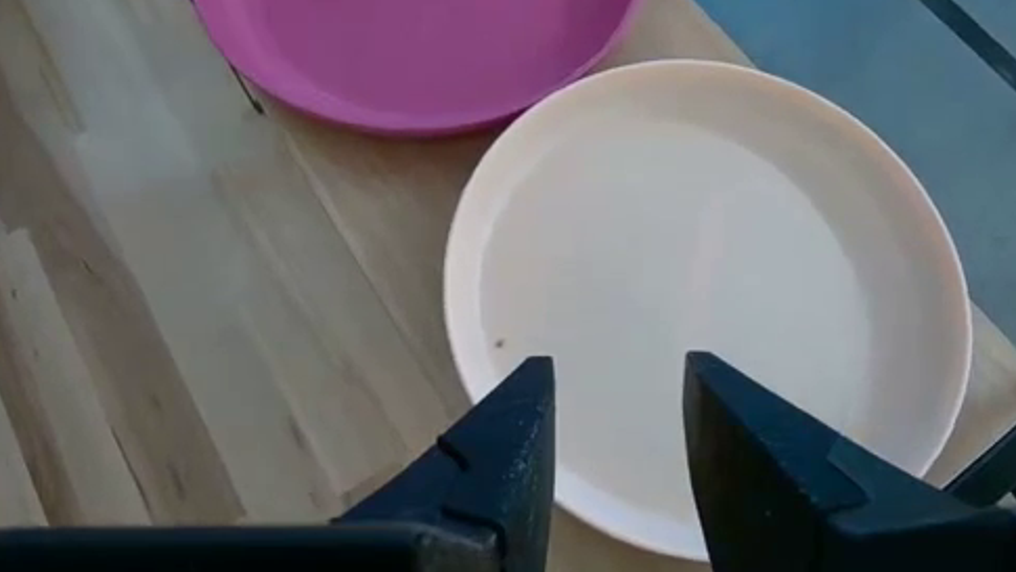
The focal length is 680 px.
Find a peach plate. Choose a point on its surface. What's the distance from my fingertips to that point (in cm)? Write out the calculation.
Where the fingertips would meet: pixel (618, 383), depth ≈ 10.9 cm
Peach plate: pixel (713, 288), depth ≈ 26.7 cm
Forward = object depth − fingertip depth = 26.7 − 10.9 = 15.8 cm
Right of the fingertips ≈ 5.3 cm
Down from the fingertips ≈ -1.1 cm
Straight-line distance = √(forward² + right² + down²) = √(15.8² + 5.3² + (-1.1)²) = 16.7 cm
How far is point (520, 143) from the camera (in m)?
0.260
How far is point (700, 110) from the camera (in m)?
0.278
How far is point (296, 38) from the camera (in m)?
0.293
